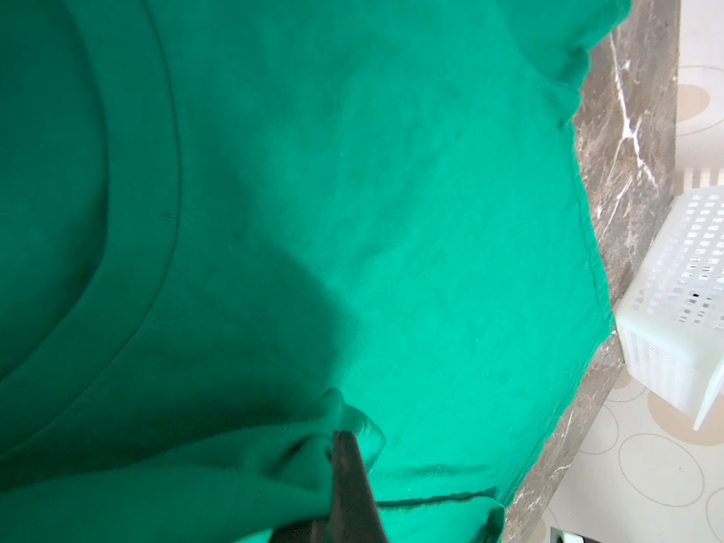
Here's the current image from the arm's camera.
Going by depth from the camera, is pixel x=428, y=15 the nearer one relative to pixel x=662, y=252? Answer yes or no.
yes
How far away from the viewer does pixel x=385, y=252 sit, in centimetres? Number only.
15.1
How far into the scene is pixel x=479, y=350, counting from the camera, in centimetres? Number only.
24.4
